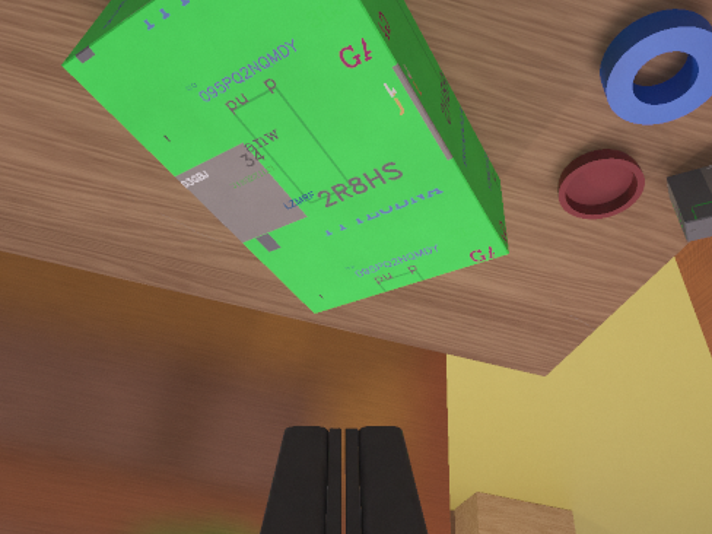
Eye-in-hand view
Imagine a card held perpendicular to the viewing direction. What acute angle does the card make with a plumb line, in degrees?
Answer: 41
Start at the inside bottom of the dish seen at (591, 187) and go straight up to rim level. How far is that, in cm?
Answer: 0.9
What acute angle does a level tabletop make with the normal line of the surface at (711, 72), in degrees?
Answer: 90
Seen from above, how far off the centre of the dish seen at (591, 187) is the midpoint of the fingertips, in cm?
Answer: 21.3
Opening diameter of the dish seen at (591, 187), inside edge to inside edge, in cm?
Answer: 4.4
